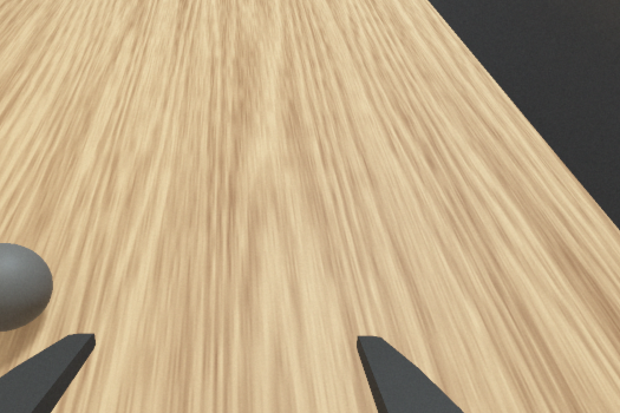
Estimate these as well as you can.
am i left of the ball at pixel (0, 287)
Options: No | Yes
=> No
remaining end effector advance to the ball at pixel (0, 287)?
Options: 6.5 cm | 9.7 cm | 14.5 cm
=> 6.5 cm
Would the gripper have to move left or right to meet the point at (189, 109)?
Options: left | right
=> left
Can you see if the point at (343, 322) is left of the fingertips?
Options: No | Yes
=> No
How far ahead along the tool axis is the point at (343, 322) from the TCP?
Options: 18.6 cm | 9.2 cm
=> 9.2 cm
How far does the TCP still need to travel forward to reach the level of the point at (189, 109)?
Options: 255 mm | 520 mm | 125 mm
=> 255 mm
